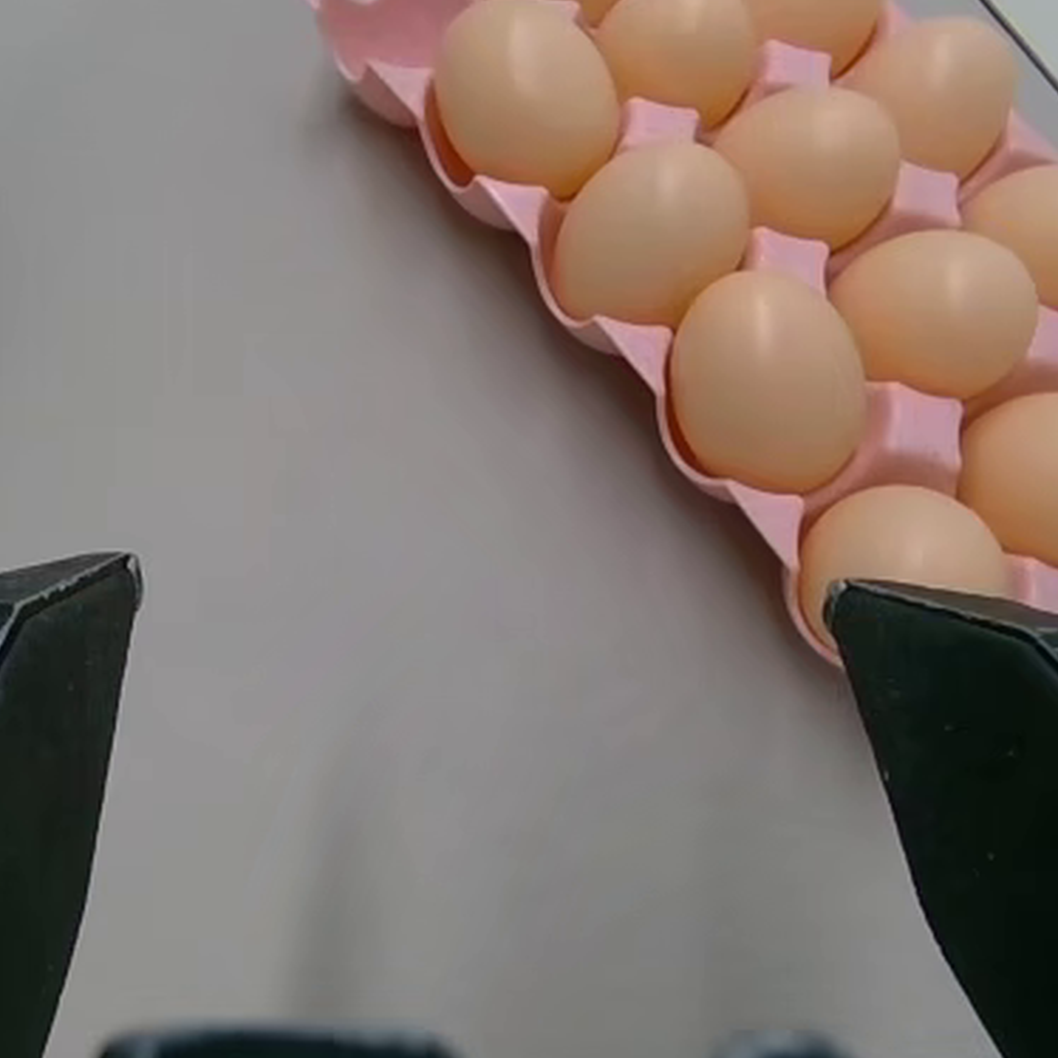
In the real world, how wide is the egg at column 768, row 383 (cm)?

Looks like 3.8 centimetres.

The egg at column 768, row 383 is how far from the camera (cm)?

I'd estimate 22.1 centimetres.

